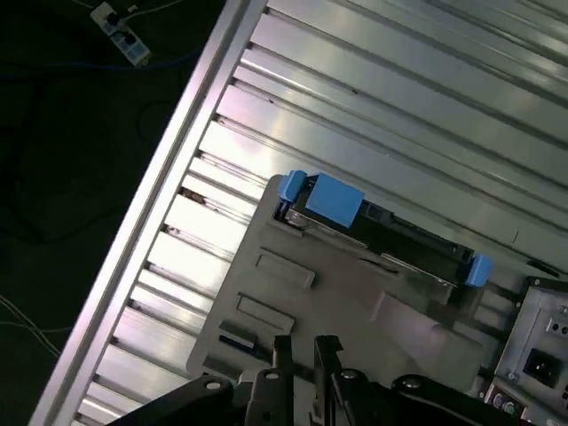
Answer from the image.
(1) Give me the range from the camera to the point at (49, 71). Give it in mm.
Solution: Depth: 1129 mm.
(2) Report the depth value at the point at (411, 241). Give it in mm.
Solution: Estimated at 189 mm.
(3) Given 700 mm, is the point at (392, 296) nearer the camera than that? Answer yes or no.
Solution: yes
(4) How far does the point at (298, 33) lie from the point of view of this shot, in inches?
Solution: The depth is 13.8 in.
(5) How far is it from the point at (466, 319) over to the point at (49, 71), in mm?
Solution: Roughly 1349 mm in a straight line.
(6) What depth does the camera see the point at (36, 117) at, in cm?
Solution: It's about 116.6 cm away.
